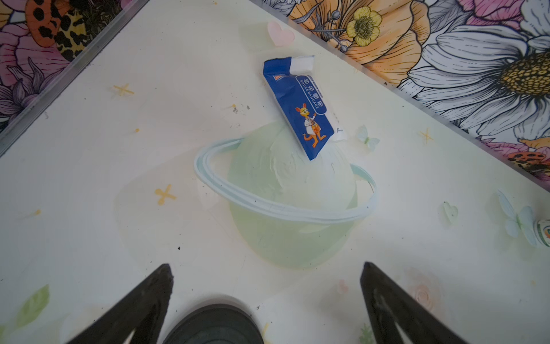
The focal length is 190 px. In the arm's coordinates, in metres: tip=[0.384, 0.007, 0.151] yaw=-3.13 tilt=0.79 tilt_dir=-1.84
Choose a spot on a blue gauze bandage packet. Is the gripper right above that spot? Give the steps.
Blue gauze bandage packet: at (301, 110)
Going straight down, the gripper lands at: (236, 246)
Gap right in the picture ≈ 0.082 m
Gap up in the picture ≈ 0.169 m
Picture right, in the arm's axes = (cos(yaw), sin(yaw)) = (cos(-3.13), sin(-3.13)) = (-1.000, -0.012)
Picture up, in the arm's axes = (-sin(yaw), cos(yaw)) = (0.012, -1.000)
Move = gap right × picture right + gap up × picture up = 0.082 × (-1.000, -0.012) + 0.169 × (0.012, -1.000) = (-0.080, -0.170) m
Target = tip + move = (0.384, 0.007) + (-0.080, -0.170) = (0.304, -0.163) m
Length of the move = √((-0.080)² + (-0.170)²) = 0.188 m
Lined up (within 0.02 m)? 0.188 ≥ 0.02, so no
